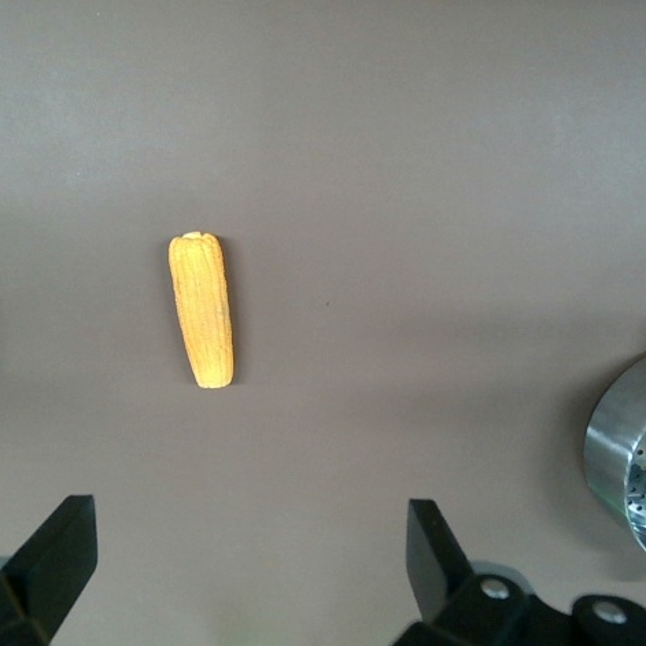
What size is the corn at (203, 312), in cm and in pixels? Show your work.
Physical size ≈ 15.2 cm
Edge pixels: (192, 232), (214, 387)
Apparent size = √((214 − 192)² + (387 − 232)²) = 157 px
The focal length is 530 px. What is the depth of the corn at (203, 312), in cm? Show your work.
Depth = focal length × physical size ÷ apparent size = 530 × 15.2 ÷ 157 = 51.3 cm
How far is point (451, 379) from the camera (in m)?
0.562
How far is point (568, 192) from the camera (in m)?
0.519
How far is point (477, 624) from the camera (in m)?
0.094
